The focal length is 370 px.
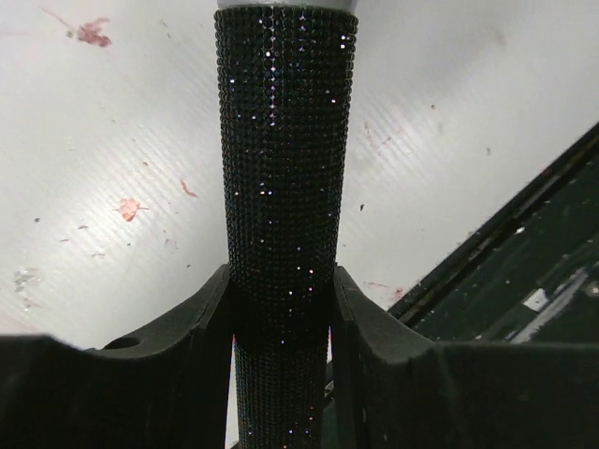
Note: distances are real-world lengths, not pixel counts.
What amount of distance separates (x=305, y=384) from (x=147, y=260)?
0.428 feet

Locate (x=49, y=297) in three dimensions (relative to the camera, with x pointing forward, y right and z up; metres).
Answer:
(0.214, -0.149, -0.041)

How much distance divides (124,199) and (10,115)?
7.0cm

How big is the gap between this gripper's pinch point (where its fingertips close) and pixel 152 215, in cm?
10.5

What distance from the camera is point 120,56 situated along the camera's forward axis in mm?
192

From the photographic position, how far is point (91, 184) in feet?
0.668

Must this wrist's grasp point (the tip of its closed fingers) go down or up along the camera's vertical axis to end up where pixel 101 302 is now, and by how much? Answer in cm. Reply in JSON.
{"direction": "down", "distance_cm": 2.5}

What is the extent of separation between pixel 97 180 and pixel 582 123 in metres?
0.300

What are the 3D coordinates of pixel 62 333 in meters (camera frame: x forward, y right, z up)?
(0.219, -0.145, -0.063)

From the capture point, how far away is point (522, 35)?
21.7 centimetres

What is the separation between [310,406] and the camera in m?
0.139

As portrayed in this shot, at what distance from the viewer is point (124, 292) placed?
0.718 ft

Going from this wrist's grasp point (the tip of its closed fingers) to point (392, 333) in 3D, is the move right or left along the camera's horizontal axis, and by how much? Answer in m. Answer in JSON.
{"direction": "right", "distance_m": 0.026}

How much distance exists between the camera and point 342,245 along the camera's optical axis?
0.230 meters

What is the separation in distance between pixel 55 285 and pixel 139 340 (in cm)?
17.6

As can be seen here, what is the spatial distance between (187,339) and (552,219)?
10.23 inches

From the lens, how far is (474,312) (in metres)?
0.254

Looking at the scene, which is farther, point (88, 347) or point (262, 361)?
point (88, 347)

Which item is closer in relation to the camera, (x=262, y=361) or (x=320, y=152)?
(x=320, y=152)

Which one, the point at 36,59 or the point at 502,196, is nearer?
the point at 36,59

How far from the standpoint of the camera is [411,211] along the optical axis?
23.2cm

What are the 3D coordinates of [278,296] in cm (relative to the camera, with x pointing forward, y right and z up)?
(11.7, -0.7, -2.1)

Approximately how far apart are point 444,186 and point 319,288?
0.477 ft

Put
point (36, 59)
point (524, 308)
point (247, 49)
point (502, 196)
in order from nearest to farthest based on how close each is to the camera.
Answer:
point (247, 49), point (36, 59), point (502, 196), point (524, 308)

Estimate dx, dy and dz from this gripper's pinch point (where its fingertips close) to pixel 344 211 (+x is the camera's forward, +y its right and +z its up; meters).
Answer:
(0.077, 0.033, 0.029)

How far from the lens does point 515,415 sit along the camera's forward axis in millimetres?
29

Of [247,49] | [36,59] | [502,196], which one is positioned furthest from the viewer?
[502,196]
